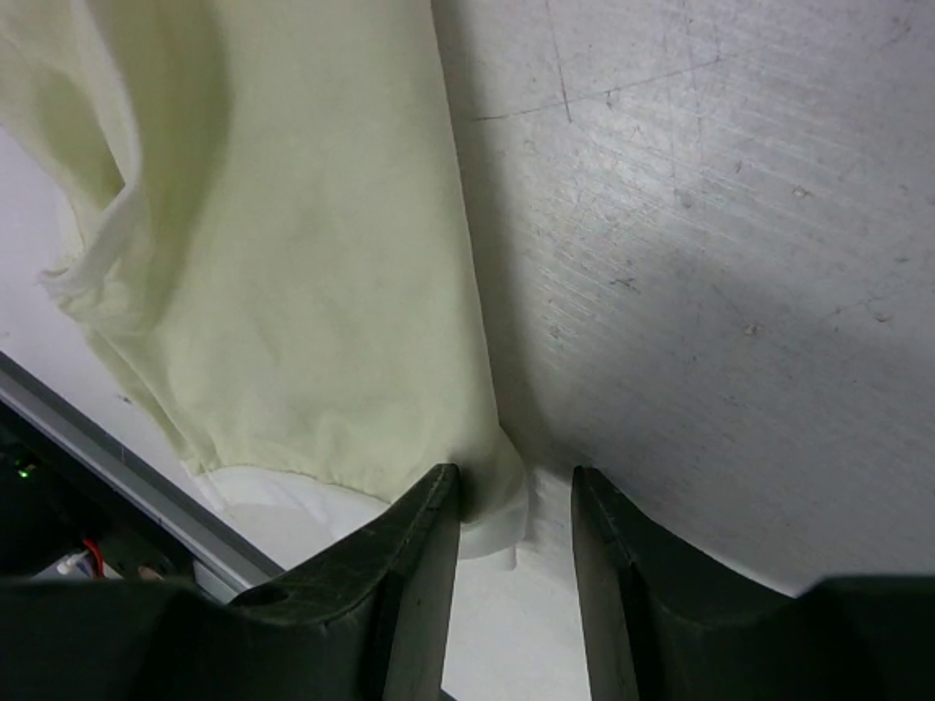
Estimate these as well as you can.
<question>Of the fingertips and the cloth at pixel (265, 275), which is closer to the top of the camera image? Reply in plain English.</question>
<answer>The cloth at pixel (265, 275) is closer to the top edge than the fingertips.</answer>
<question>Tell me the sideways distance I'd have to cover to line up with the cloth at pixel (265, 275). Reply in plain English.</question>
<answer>0.063 m left, roughly.</answer>
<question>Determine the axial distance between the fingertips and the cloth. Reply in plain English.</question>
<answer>Something like 0.048 m.</answer>
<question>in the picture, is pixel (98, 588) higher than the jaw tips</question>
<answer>No.</answer>
